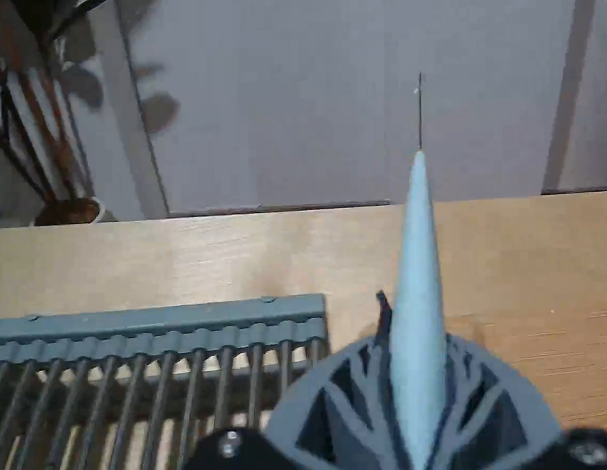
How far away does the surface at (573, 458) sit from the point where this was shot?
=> 7.0 cm
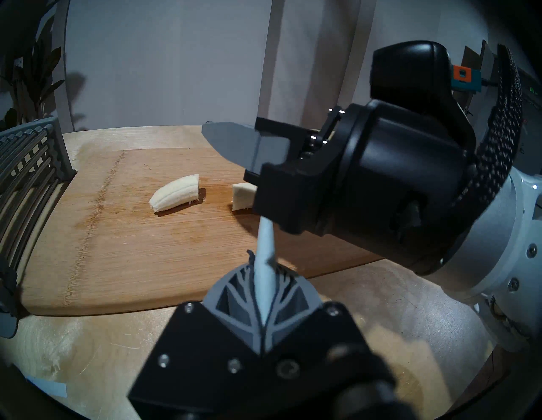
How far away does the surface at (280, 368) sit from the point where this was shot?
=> 5.4 cm
